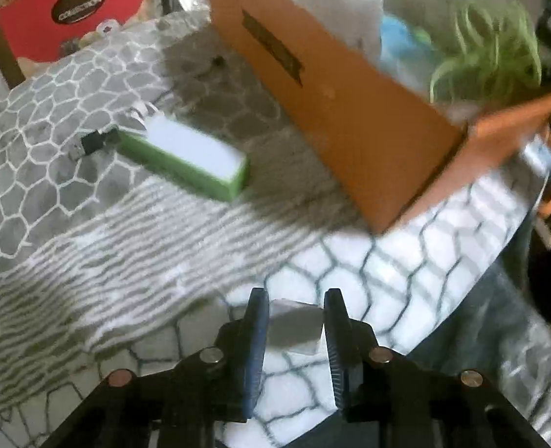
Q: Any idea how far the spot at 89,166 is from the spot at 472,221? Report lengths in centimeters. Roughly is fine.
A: 28 centimeters
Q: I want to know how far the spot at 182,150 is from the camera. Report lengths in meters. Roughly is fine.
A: It's about 0.17 meters away.
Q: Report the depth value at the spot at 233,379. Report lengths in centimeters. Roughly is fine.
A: It's about 7 centimeters away.
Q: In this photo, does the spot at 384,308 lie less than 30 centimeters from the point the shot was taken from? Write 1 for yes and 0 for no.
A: 1
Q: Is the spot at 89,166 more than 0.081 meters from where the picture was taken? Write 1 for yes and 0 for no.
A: 1
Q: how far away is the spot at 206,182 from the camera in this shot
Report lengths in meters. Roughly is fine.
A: 0.17 meters from the camera.
